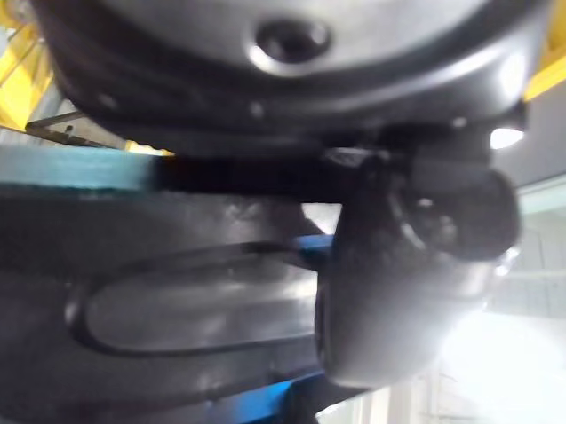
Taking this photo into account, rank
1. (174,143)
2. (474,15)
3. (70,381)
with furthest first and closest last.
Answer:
(70,381) → (174,143) → (474,15)

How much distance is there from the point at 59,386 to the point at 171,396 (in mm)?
37

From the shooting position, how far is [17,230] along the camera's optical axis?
0.06m

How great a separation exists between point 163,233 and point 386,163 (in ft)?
0.19

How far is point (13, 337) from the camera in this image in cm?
7.3

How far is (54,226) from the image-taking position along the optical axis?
65 millimetres

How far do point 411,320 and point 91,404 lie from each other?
0.367ft

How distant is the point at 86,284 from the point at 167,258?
2.2cm

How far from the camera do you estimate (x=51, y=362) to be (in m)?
0.08

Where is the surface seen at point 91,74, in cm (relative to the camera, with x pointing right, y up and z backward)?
(-3.4, 2.4, -4.9)

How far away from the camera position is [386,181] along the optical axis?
0.178ft

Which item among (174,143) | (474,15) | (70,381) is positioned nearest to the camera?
(474,15)

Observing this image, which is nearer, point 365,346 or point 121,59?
point 121,59

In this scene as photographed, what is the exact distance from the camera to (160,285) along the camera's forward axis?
8.0cm

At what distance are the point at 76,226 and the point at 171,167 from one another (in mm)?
27

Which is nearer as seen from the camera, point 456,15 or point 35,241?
point 456,15

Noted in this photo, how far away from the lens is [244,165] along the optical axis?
7.2 centimetres

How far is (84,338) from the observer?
3.17 inches

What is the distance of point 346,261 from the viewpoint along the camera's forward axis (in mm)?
64

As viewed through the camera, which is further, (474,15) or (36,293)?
(36,293)

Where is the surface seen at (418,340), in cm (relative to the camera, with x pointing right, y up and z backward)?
(3.3, -3.1, -6.1)

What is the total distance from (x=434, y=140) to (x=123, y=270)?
84 millimetres

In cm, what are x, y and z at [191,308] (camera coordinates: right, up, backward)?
(-3.0, -3.1, -8.6)
